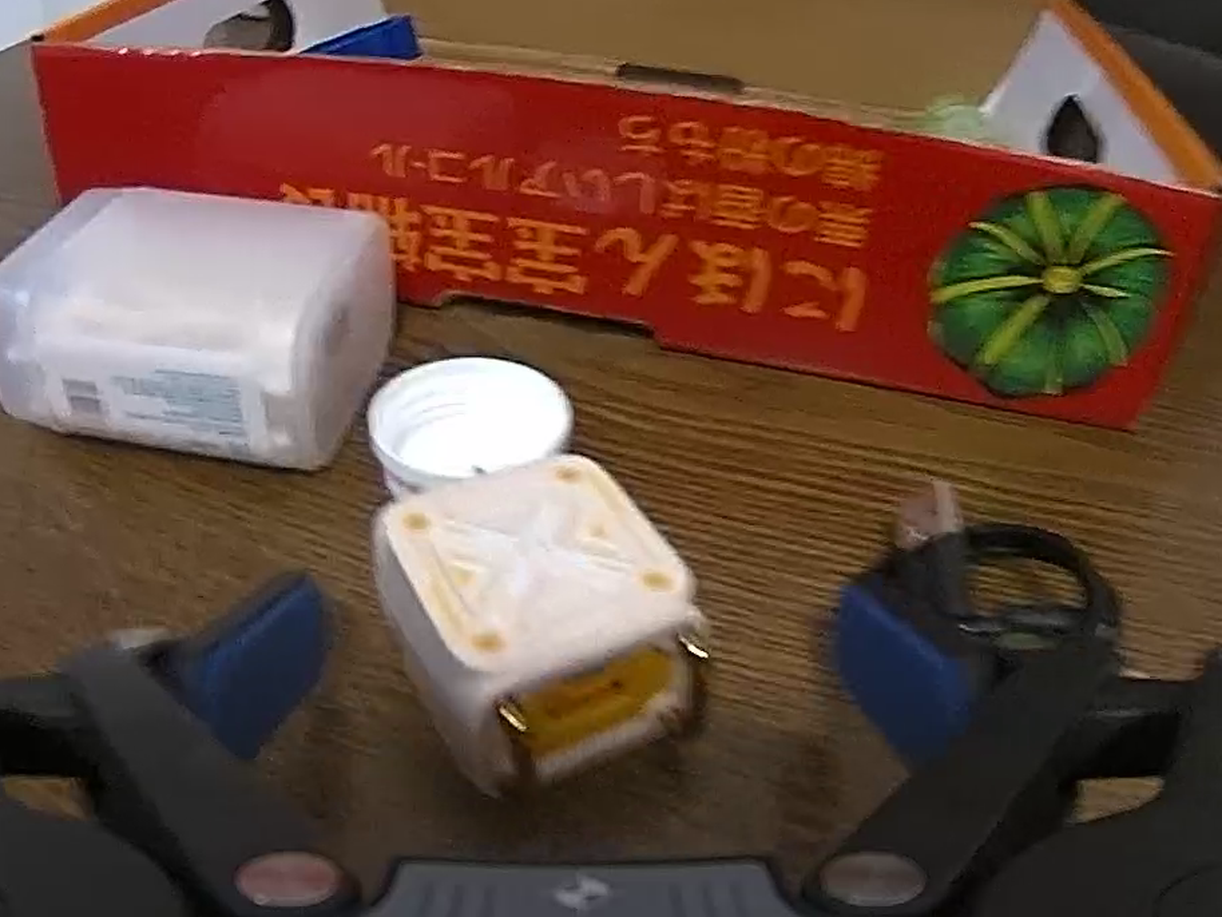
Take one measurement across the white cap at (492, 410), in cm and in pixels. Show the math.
Real size ≈ 4.2 cm
Edges: (369, 439), (566, 394)
Size in pixels = √((566 - 369)² + (439 - 394)²) = 202 px
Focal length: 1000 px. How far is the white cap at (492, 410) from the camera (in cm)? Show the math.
Depth = focal length · real size / size in pixels = 1000 · 4.2 / 202 = 20.8 cm
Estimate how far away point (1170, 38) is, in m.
0.37
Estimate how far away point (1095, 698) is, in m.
0.08
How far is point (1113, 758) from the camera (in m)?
0.08
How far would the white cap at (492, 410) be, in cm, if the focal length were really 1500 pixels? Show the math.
Depth = focal length · real size / size in pixels = 1500 · 4.2 / 202 = 31.2 cm
